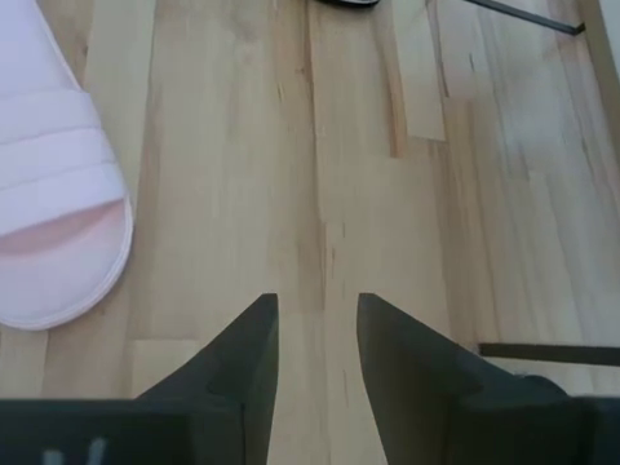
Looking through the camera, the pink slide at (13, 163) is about 21.9 cm away.
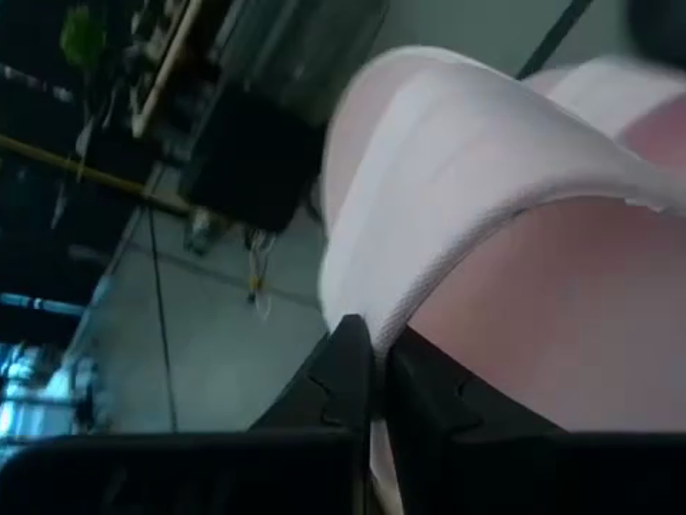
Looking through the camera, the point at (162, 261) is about 418.0 cm away.
